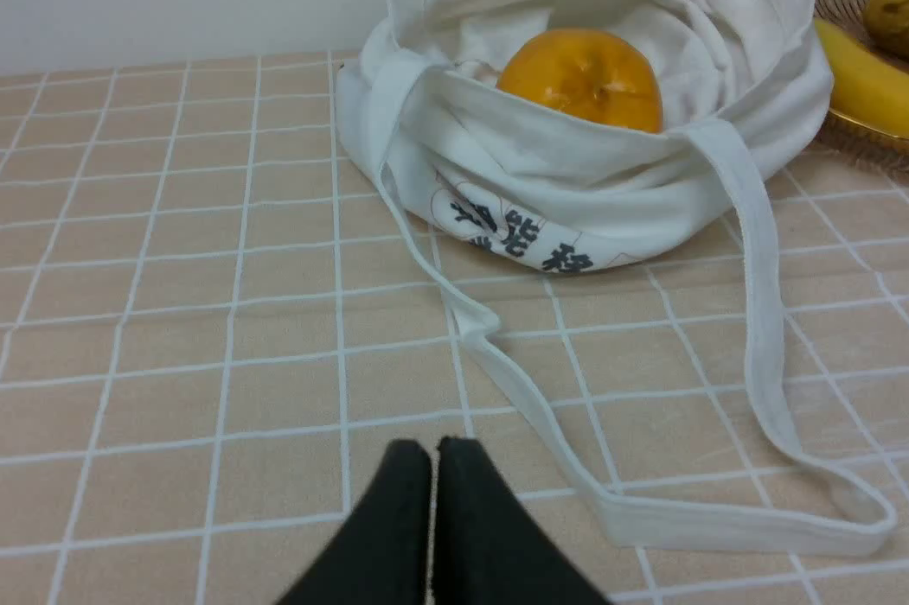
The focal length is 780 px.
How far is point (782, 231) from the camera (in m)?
0.376
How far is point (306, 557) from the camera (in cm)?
25.4
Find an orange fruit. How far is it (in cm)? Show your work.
Location: (584, 79)
Endpoints: (518, 51), (660, 97)
Apparent size = √((660 - 518)² + (97 - 51)²) = 149 px
True size ≈ 6.9 cm
Depth = focal length × true size / apparent size = 780 × 6.9 / 149 = 36.1 cm
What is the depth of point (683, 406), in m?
0.297
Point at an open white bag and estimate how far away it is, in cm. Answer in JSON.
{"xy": [552, 181], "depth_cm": 33.2}
